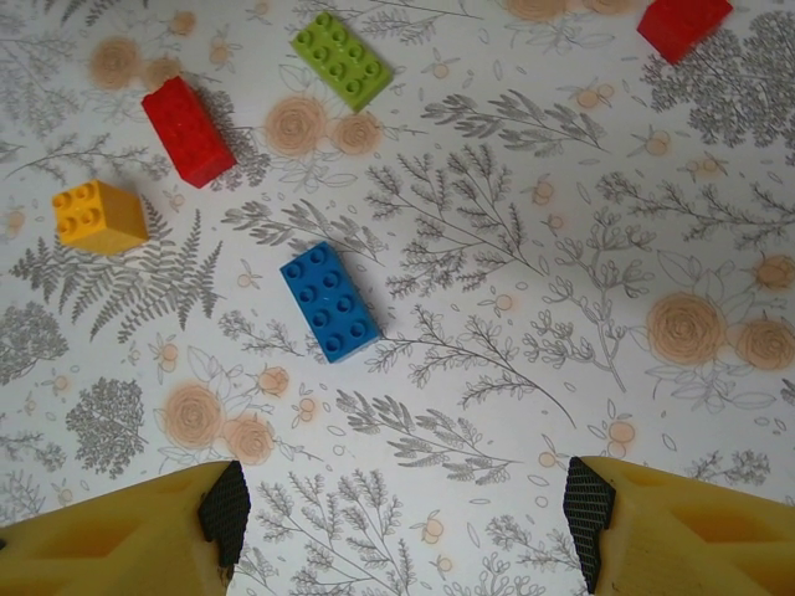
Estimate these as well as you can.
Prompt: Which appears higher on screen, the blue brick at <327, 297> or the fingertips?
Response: The blue brick at <327, 297>

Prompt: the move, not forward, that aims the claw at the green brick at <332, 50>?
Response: Left 4.2cm and up 8.4cm

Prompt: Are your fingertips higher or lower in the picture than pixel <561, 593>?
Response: Higher

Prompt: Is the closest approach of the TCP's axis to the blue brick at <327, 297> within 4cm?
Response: No

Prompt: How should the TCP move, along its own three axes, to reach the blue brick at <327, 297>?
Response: Left 4.2cm, down 4.5cm and forward 18.0cm

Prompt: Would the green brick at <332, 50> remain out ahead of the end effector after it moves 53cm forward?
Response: No

